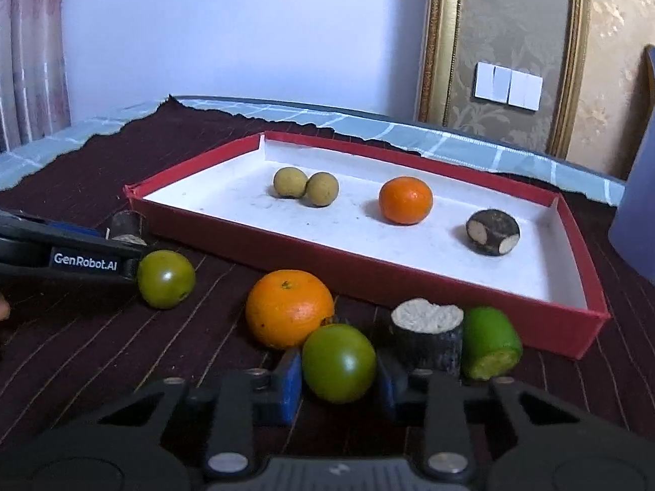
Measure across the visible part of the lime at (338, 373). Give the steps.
Real size ≈ 2.9 cm
Edges: (338, 323), (338, 403)
Size in the image = 403 - 323 = 80 px
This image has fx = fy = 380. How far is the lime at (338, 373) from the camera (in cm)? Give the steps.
Depth = focal length * real size / size in the image = 380 * 2.9 / 80 = 13.8 cm
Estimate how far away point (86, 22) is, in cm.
89.0
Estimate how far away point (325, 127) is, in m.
0.514
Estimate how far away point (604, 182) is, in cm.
45.6
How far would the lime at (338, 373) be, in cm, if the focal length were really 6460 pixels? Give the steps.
Depth = focal length * real size / size in the image = 6460 * 2.9 / 80 = 234.2 cm
